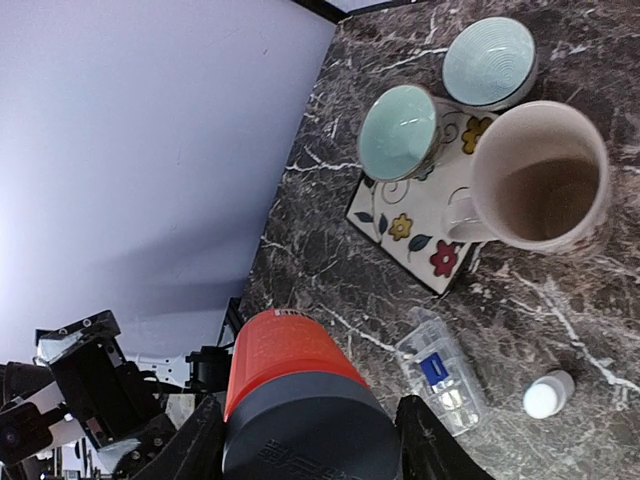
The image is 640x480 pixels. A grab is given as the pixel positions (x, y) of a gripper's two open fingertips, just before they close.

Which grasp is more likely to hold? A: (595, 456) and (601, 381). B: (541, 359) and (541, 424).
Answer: B

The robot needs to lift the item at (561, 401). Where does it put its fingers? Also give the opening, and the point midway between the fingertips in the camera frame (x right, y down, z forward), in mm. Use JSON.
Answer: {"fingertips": [[523, 393], [580, 389]], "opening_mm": 52, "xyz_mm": [199, 125, 216]}

